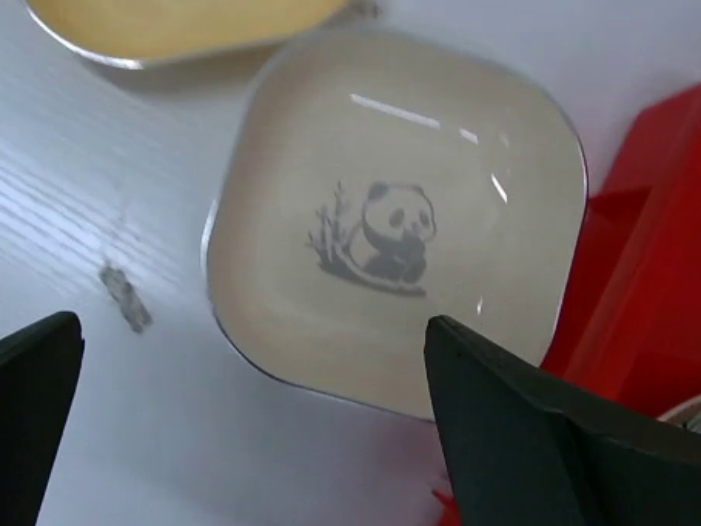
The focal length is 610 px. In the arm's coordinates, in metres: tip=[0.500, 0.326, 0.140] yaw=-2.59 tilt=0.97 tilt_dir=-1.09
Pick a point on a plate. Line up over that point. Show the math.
Plate: pixel (405, 185)
Spot straight below the gripper: (235, 318)
Error right in the picture ≈ 0.075 m
Error up in the picture ≈ 0.059 m
Picture right, in the arm's axes = (cos(yaw), sin(yaw)) = (cos(-2.59), sin(-2.59)) = (-0.852, -0.524)
Picture up, in the arm's axes = (-sin(yaw), cos(yaw)) = (0.524, -0.852)
Move = error right × picture right + error up × picture up = 0.075 × (-0.852, -0.524) + 0.059 × (0.524, -0.852) = (-0.033, -0.090) m
Target = tip + move = (0.500, 0.326) + (-0.033, -0.090) = (0.467, 0.236) m
Distance to move = √((-0.033)² + (-0.090)²) = 0.096 m
Lined up before the move (within 0.02 m)? 0.096 ≥ 0.02, so no
